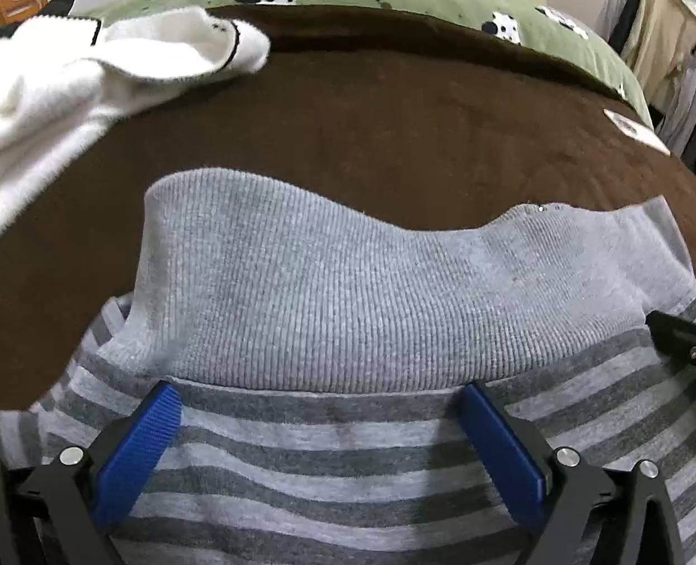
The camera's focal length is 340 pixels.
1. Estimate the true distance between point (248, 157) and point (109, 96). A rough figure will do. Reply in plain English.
Straight line: 19cm.
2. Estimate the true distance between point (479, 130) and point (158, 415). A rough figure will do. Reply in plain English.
Straight line: 34cm.
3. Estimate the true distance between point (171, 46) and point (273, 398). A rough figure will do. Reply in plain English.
Straight line: 38cm.
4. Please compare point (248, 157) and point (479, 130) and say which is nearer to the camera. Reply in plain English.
Point (248, 157).
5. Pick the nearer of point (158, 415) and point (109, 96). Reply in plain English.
Point (158, 415).
